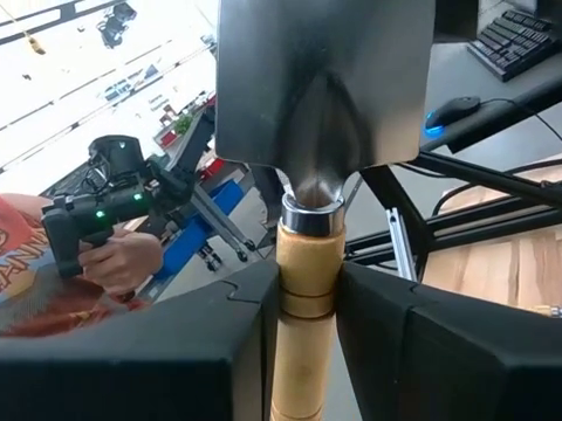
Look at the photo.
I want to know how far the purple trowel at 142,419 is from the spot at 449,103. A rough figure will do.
There isn't a purple trowel in this view.

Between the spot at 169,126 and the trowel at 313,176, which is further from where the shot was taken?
the spot at 169,126

